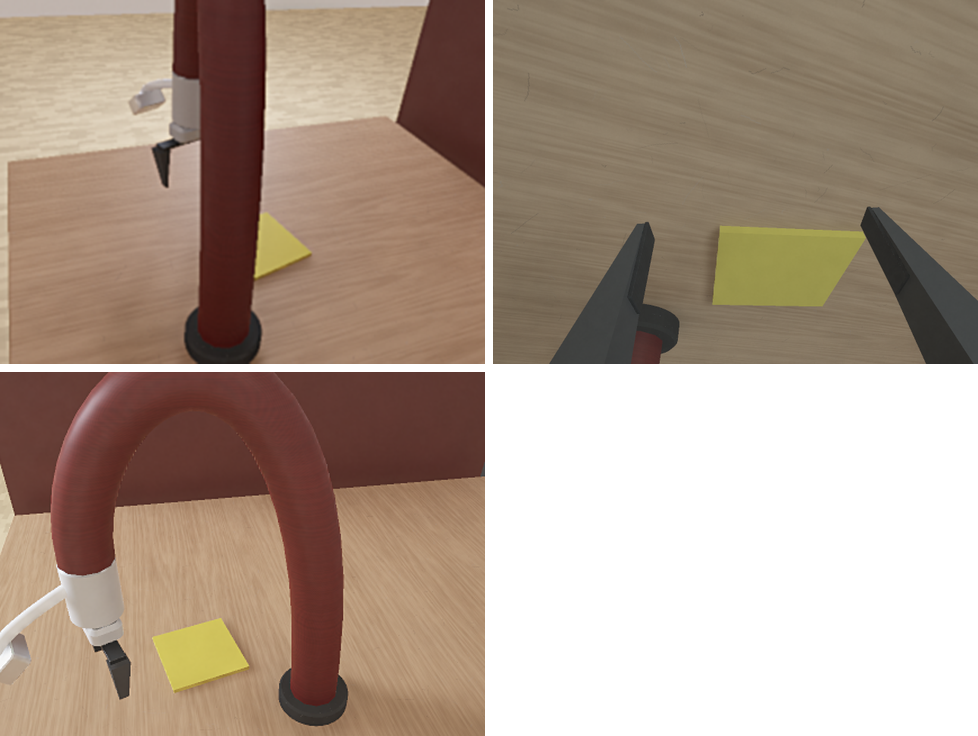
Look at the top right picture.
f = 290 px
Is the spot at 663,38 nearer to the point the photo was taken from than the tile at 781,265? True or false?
True
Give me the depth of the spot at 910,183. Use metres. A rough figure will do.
0.19 metres
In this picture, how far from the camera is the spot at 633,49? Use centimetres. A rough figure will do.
13 centimetres
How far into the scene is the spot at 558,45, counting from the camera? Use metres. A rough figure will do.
0.13 metres
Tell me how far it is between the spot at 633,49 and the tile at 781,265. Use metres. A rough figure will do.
0.19 metres
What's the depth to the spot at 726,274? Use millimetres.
243 millimetres
